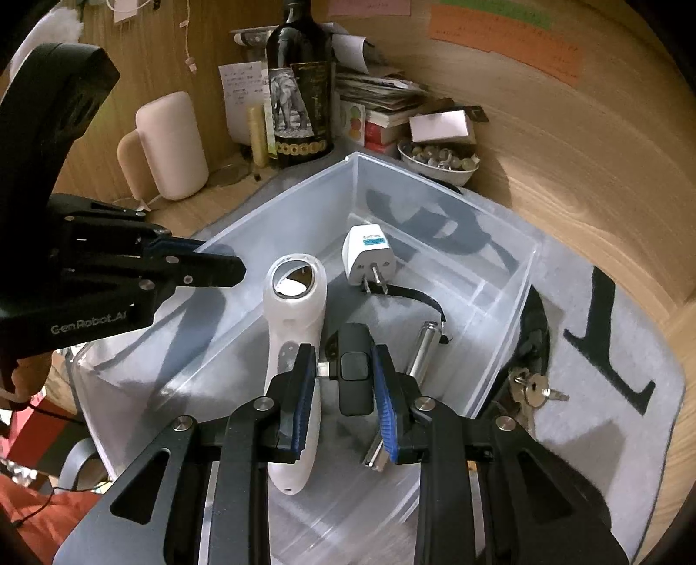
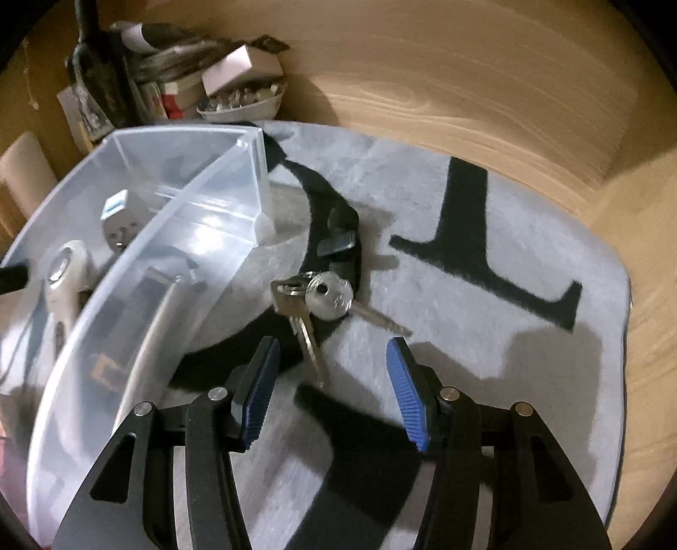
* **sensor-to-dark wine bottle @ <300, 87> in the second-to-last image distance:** 22.1 cm
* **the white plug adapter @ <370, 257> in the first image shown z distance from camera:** 18.7 cm
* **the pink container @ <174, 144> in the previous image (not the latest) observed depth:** 26.1 cm
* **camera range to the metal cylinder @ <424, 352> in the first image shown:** 16.3 cm
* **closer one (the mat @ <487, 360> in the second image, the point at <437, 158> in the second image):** The mat @ <487, 360> in the second image
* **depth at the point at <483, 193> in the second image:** 20.1 cm
